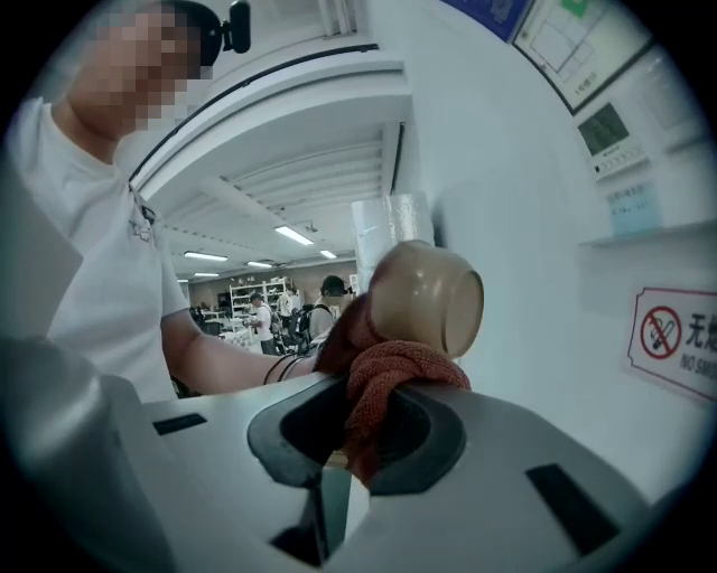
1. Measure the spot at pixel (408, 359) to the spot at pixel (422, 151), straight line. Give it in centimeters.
It's about 115.5 centimeters.
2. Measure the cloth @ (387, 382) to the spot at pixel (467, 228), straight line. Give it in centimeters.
It's about 65.2 centimeters.
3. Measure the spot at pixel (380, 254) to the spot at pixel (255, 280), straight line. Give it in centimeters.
It's about 744.4 centimeters.
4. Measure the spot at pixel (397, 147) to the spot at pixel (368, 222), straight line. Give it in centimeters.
It's about 110.1 centimeters.
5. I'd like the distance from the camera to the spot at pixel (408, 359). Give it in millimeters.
Roughly 84 millimeters from the viewpoint.
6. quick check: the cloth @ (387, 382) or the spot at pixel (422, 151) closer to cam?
The cloth @ (387, 382) is nearer the lens.
